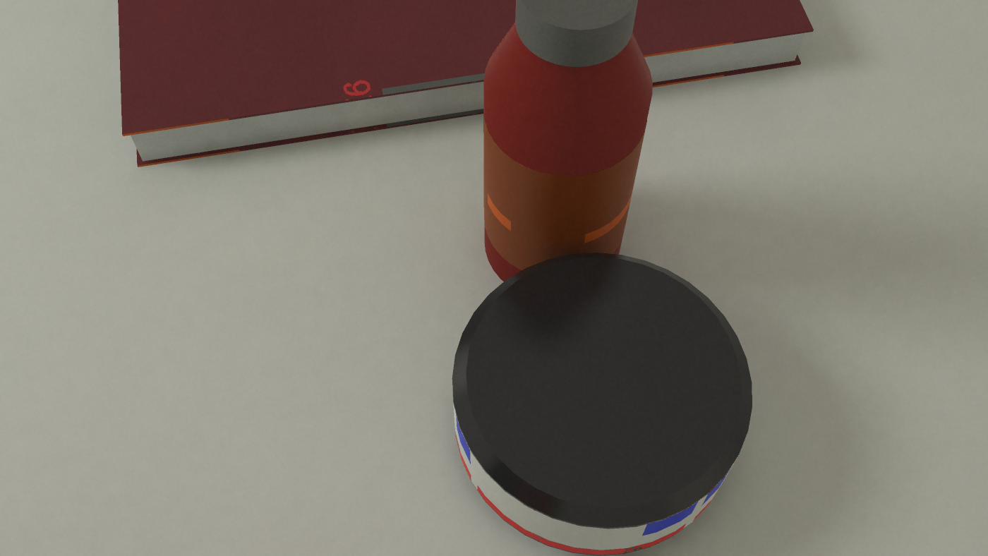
Estimate how far the bottle at (562,131) lies from the spot at (516,290) in the physical scene. In centimetres, please. Tell me briefly. Answer: About 5.6 cm.
Quick one: depth of the can at (599,402)? In centimetres, please. Tell me briefly. Answer: Looks like 29.1 cm.
Where along the depth axis is the spot at (490,17), counting from the camera? In centimetres, please. Tell me briefly. Answer: 38.5 cm or so.
Which is nearer to us in this shot, the spot at (330,16) or the spot at (730,336)? Tell me briefly. Answer: The spot at (730,336), it seems.
distance camera the bottle at (562,131)
In centimetres, please. Answer in a sentence. Answer: That's 27.3 cm.
